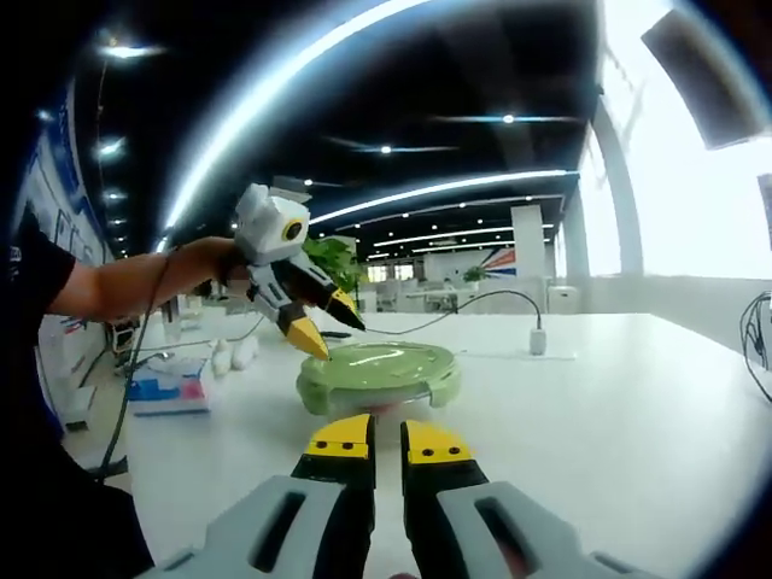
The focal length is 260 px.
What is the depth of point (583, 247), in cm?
337.8
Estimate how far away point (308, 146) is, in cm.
289.4
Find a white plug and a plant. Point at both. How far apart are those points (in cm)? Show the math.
White plug: pixel (537, 346), depth: about 44.4 cm
Plant: pixel (331, 253), depth: about 68.7 cm
Difference across the image: about 51.0 cm
Depth difference = 68.7 - 44.4 = 24.3 cm
Distance = sqrt(difference across the image^2 + depth difference^2) = sqrt(51.0^2 + 24.3^2) = 56.5 cm
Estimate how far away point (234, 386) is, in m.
0.34
